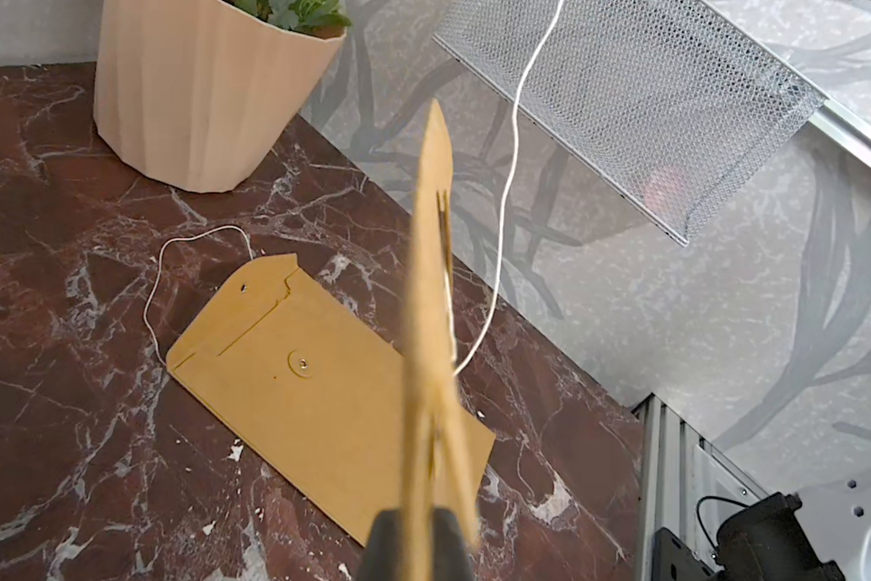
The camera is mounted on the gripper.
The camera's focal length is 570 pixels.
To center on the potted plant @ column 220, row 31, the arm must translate left.
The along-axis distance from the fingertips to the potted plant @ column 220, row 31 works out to 379 mm.
